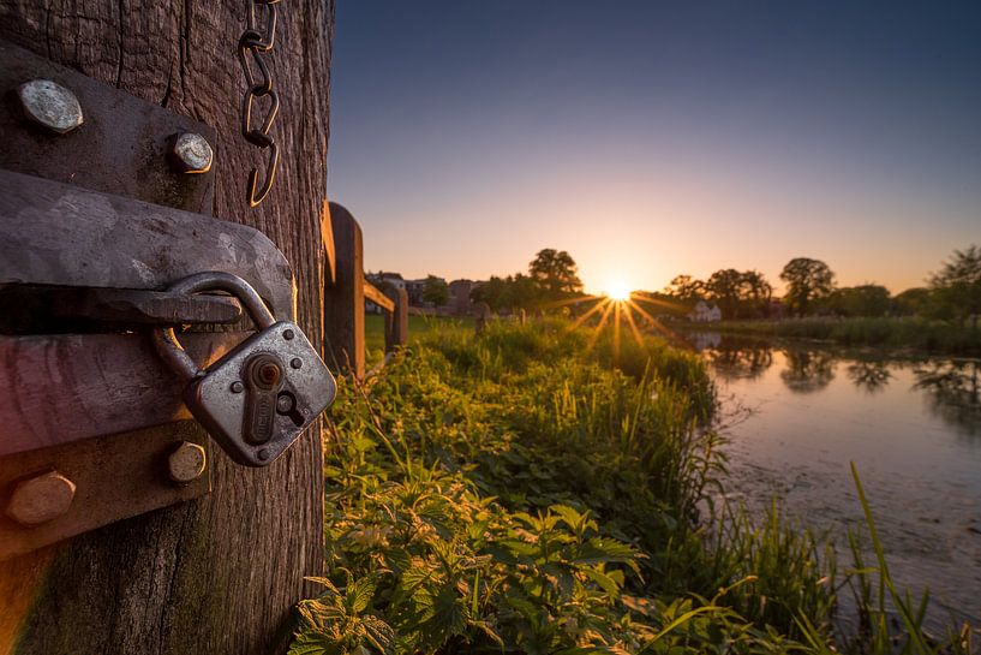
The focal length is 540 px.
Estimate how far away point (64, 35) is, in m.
0.243
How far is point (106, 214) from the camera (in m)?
0.233
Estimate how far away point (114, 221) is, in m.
0.235
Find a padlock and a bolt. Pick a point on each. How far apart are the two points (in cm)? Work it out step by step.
Padlock: pixel (252, 380), depth ≈ 24.4 cm
Bolt: pixel (51, 105), depth ≈ 23.0 cm
Difference across the image ≈ 14.3 cm
Depth difference = 24.4 − 23.0 = 1.4 cm
Distance = √(difference across the image² + depth difference²) = √(14.3² + 1.4²) = 14.4 cm
